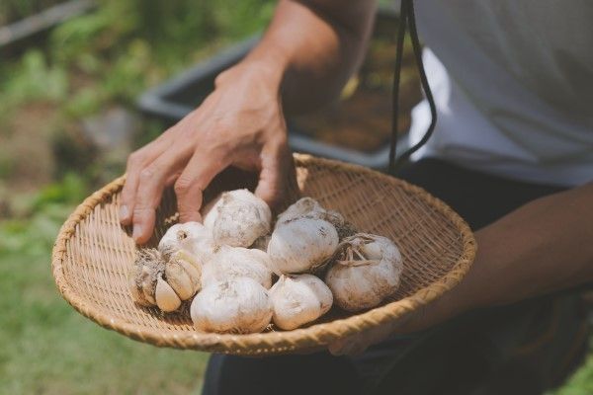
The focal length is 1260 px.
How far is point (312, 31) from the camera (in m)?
1.149
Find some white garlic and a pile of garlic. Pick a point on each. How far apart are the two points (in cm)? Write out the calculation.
White garlic: at (231, 307), depth ≈ 86.3 cm
Pile of garlic: at (264, 267), depth ≈ 94.0 cm
Difference in the image plane ≈ 3.1 cm
Depth difference = 94.0 − 86.3 = 7.7 cm
Distance = √(difference in the image plane² + depth difference²) = √(3.1² + 7.7²) = 8.3 cm
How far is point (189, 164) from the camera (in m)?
1.012
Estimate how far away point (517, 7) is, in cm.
100.9
